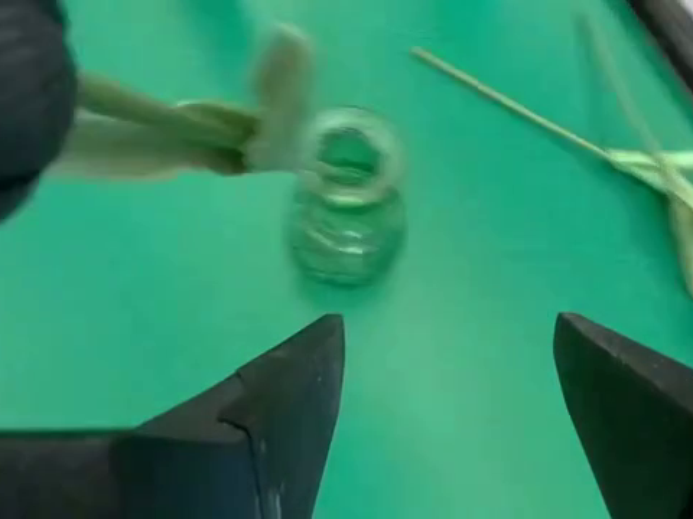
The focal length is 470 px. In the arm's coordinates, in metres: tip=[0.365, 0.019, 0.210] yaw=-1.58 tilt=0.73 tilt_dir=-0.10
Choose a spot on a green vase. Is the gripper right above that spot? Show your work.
Green vase: pixel (348, 208)
Going straight down, the gripper lands at: (396, 402)
Error right in the image ~ -0.032 m
Error up in the image ~ 0.087 m
Image right, in the arm's axes = (cos(yaw), sin(yaw)) = (cos(-1.58), sin(-1.58)) = (-0.009, -1.000)
Image up, in the arm's axes = (-sin(yaw), cos(yaw)) = (1.000, -0.009)
Move = error right * image right + error up * image up = -0.032 * (-0.009, -1.000) + 0.087 * (1.000, -0.009) = (0.087, 0.031) m
Goal = tip + move = (0.365, 0.019) + (0.087, 0.031) = (0.452, 0.050) m
Length of the move = sqrt(0.087**2 + 0.031**2) = 0.092 m
Lined up (within 0.02 m)? 0.092 >= 0.02, so no
